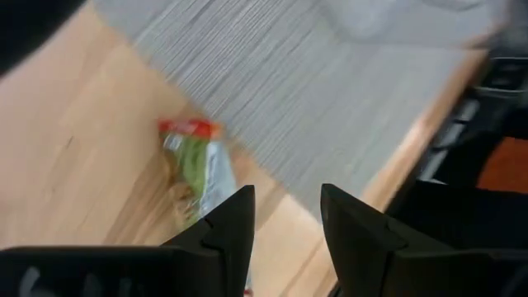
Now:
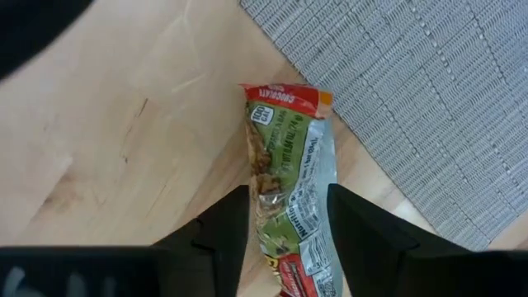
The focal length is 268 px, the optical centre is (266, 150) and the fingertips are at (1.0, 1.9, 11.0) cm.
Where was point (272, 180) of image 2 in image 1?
[186, 189]
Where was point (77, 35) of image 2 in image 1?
out of view
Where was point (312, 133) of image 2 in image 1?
[210, 152]
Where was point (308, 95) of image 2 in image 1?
[205, 125]
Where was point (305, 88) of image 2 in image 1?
[201, 121]
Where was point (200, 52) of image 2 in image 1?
[118, 98]
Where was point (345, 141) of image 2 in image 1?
[239, 155]
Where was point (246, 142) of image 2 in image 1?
[161, 164]
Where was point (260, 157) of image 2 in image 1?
[174, 172]
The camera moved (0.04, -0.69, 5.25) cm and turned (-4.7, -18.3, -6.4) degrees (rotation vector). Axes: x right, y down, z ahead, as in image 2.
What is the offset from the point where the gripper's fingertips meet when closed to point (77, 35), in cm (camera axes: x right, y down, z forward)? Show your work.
In image 1: out of view, so can't triangulate
Depth ≈ 11.4 cm
Right of the camera = (x - centre x) · depth / focal length = (77 - 266) · 11.4 / 268 = -8.0 cm
Down from the camera = (y - centre y) · depth / focal length = (35 - 150) · 11.4 / 268 = -4.9 cm
From the fingertips = (right, down, depth) - fingertips = (-8.0, -4.9, 11.4) - (1.0, 1.9, 11.0) = (-9.0, -6.8, 0.4) cm
Between the fingers? no
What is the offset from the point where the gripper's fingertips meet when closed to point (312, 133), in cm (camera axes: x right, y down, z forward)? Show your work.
In image 1: (210, 152)
Lens distortion: small
Corrected for the turn = (210, 152) rotated by (4.7, 18.3, 6.4) degrees = (298, 129)
Shift in x = 298 - 312 = -14 px
Pixels from centre = 298 - 266 = 32 px
Depth = (focal length · move right - pixels from centre · move ahead) / shift = (268 · 0.04 - 32 · 5.25) / (-14) = (10.72 - 168) / (-14) = -157.28 / (-14) = 11.2 cm
Right of the camera = (x - centre x) · depth / focal length = (312 - 266) · 11.2 / 268 = 1.9 cm
Down from the camera = (y - centre y) · depth / focal length = (133 - 150) · 11.2 / 268 = -0.7 cm
From the fingertips = (right, down, depth) - fingertips = (1.9, -0.7, 11.2) - (1.0, 1.9, 11.0) = (0.9, -2.6, 0.2) cm
Between the fingers? no
